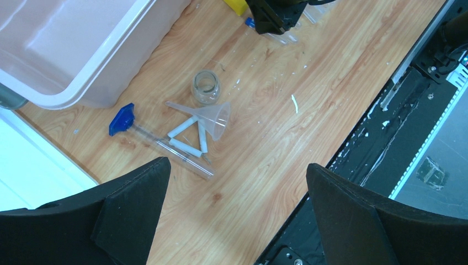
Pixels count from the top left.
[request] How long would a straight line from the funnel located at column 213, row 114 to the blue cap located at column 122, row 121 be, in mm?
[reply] 133 millimeters
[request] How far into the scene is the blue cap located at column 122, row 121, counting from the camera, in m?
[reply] 0.346 meters
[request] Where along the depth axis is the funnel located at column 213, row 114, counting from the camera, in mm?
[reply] 369 millimeters
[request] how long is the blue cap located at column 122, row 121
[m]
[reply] 0.056 meters
